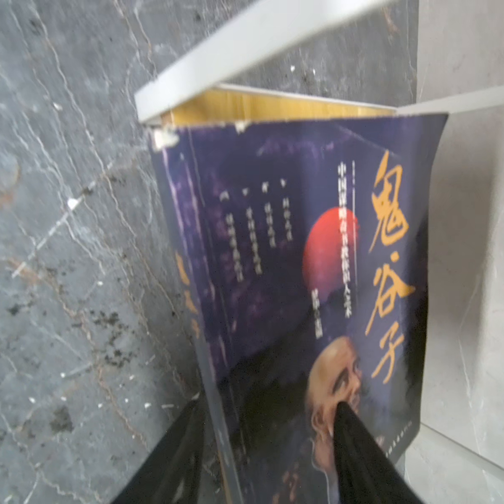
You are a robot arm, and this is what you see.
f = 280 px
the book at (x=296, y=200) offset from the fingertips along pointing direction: 3.8cm
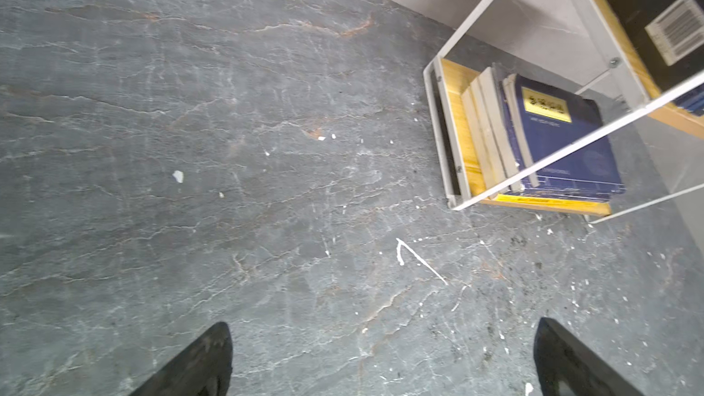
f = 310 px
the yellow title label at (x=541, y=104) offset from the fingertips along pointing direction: 29.4cm
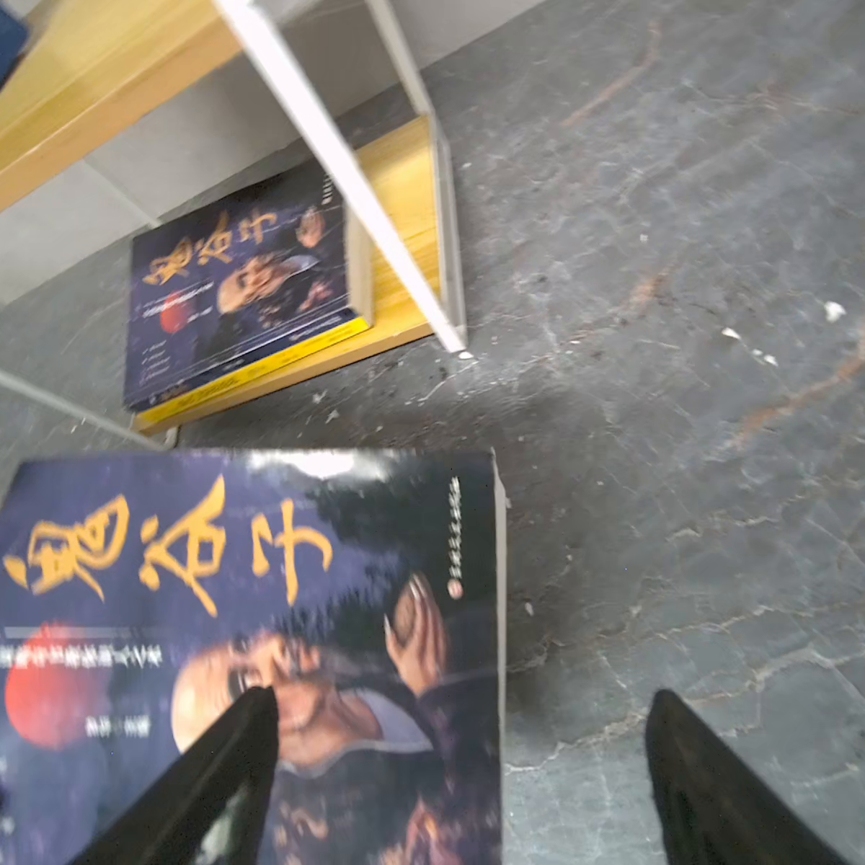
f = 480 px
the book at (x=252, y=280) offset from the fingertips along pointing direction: 30.1cm
